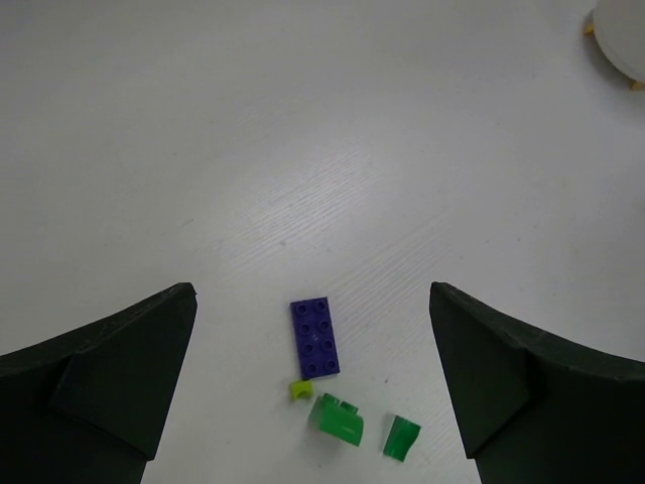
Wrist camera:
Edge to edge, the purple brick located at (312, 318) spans 3 cm.
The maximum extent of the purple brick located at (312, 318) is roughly 6 cm.
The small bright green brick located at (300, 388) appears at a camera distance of 31 cm.
